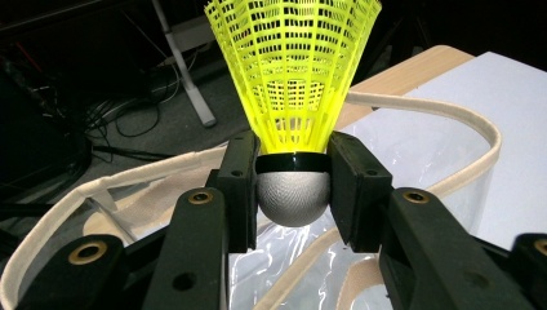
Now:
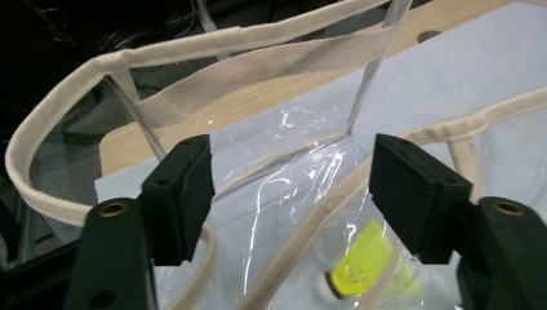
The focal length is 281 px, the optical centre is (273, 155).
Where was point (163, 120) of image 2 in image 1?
[137, 222]
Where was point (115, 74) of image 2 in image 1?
[95, 195]
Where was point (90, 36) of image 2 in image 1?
[80, 108]
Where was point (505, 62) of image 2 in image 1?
[445, 125]
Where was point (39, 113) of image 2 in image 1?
[29, 240]
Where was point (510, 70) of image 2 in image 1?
[449, 132]
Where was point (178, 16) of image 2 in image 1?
[164, 84]
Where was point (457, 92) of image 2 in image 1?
[407, 155]
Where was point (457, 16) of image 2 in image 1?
[403, 84]
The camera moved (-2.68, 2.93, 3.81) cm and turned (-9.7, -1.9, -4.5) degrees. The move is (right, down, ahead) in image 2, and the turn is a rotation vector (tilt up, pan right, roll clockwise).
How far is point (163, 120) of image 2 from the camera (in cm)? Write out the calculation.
Same point in image 1: (137, 222)
Lens distortion: small
With the camera's turn undone = (137, 222) rotated by (9.7, 1.9, 4.5) degrees = (148, 163)
Parallax in y = 163 - 120 = 43 px
Pixels from centre = 163 - 155 = 8 px
Depth = (focal length * move down - pixels from centre * move ahead) / parallax = (281 * 2.93 - 8 * 3.81) / 43 = (823.33 - 30.48) / 43 = 792.85 / 43 = 18.4 cm
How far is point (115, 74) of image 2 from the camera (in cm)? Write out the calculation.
Same point in image 1: (95, 195)
Lens distortion: small
With the camera's turn undone = (95, 195) rotated by (9.7, 1.9, 4.5) degrees = (108, 134)
Parallax in y = 134 - 74 = 60 px
Pixels from centre = 134 - 155 = -21 px
Depth = (focal length * move down - pixels from centre * move ahead) / parallax = (281 * 2.93 - (-21) * 3.81) / 60 = (823.33 - (-80.01)) / 60 = 903.34 / 60 = 15.1 cm
